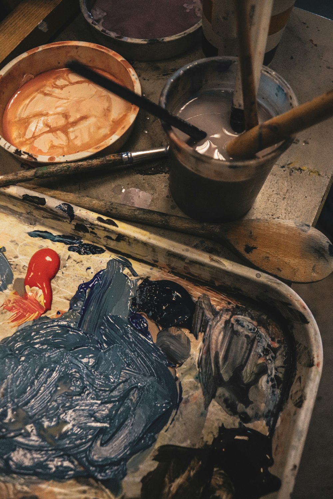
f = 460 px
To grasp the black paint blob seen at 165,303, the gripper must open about 3.8 cm.
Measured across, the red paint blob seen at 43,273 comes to 1.9 cm.
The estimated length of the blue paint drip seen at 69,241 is 5.1 cm.
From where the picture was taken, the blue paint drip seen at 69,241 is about 30.1 cm away.
